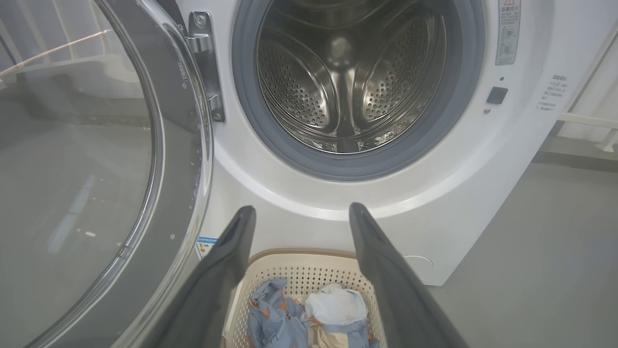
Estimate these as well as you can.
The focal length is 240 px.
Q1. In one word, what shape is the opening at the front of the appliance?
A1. Round

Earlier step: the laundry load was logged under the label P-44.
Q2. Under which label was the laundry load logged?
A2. P-44

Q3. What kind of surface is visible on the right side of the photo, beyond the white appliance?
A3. It is a plain, smooth grey floor.

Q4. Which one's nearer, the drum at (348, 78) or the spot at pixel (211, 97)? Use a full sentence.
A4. In the comparison between the drum at (348, 78) and the spot at pixel (211, 97), the closer to the camera is the spot at pixel (211, 97).

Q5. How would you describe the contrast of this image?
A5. Low and hazy

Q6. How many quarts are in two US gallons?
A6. Eight quarts

